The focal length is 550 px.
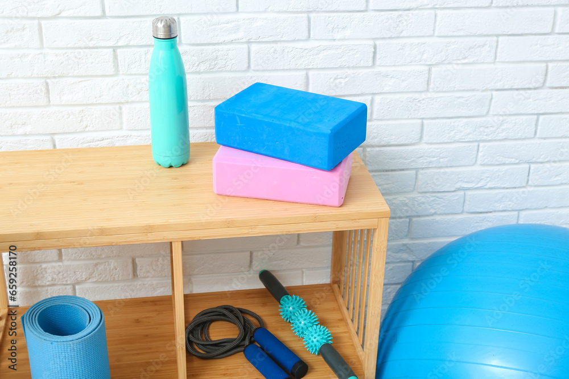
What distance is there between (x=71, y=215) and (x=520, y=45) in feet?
3.86

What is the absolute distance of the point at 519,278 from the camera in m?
1.11

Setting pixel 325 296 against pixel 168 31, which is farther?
pixel 325 296

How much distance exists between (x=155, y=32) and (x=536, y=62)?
3.31ft

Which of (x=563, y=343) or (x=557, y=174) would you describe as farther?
(x=557, y=174)

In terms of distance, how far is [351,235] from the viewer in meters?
1.45

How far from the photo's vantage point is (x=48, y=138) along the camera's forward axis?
4.41 feet

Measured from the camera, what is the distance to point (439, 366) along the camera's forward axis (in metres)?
1.07

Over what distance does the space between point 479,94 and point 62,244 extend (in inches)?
43.4

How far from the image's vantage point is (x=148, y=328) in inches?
55.6

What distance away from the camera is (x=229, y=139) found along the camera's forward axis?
43.4 inches

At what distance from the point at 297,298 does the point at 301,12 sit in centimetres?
71

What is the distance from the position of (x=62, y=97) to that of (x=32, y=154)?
0.50ft

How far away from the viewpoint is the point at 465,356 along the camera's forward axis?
41.3 inches

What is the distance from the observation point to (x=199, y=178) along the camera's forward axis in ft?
3.85

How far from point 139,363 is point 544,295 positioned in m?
0.90

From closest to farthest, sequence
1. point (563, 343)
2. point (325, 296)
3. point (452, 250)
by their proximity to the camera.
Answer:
point (563, 343) < point (452, 250) < point (325, 296)

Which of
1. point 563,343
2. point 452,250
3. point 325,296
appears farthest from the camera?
point 325,296

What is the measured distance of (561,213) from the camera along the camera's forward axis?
1670 mm

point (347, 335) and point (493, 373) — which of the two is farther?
point (347, 335)

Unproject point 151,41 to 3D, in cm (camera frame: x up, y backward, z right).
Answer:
(35, -129, -31)

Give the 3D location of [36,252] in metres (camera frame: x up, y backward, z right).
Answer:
(-0.16, -1.43, -0.64)

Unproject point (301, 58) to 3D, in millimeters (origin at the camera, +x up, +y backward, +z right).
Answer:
(323, -1361, 43)
